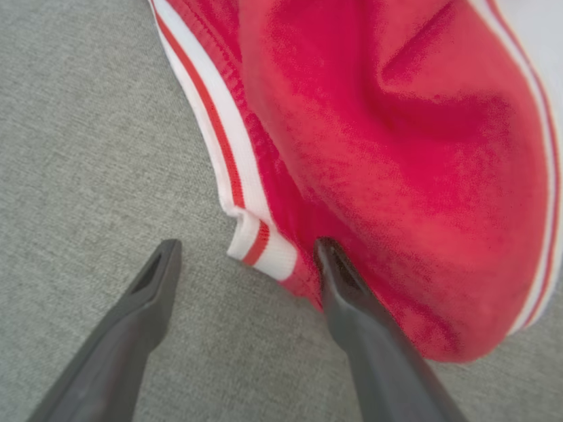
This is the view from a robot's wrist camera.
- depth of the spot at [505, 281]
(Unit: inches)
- 3.1 inches
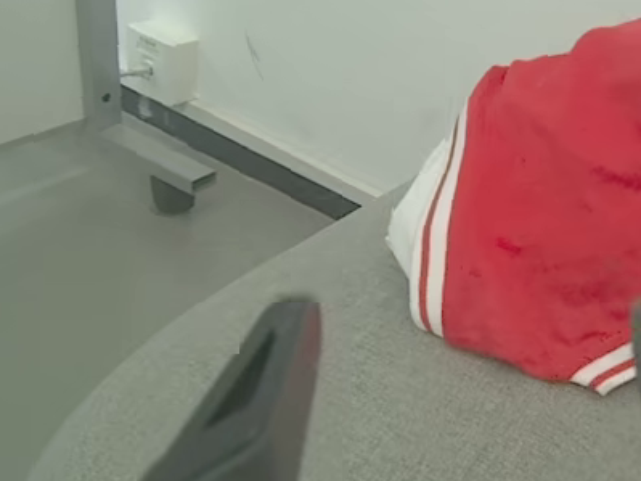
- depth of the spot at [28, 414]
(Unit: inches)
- 28.9 inches
